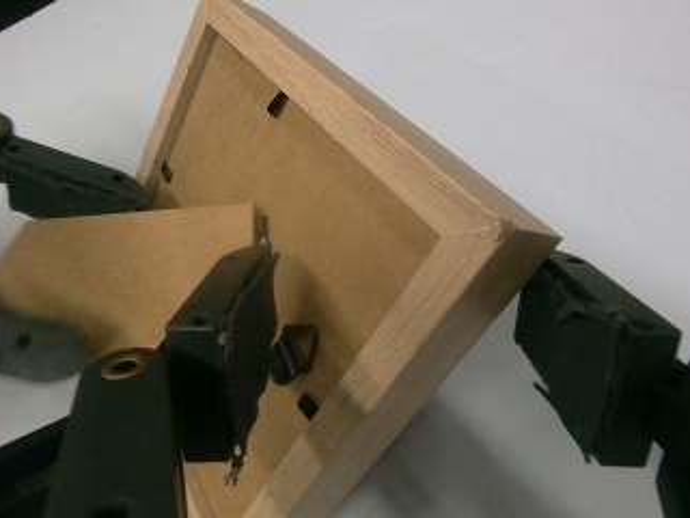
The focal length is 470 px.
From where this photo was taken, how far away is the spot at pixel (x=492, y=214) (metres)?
0.067 metres

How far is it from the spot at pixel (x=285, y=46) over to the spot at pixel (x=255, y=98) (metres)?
0.018 metres

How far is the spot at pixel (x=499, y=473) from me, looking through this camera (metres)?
0.137 metres

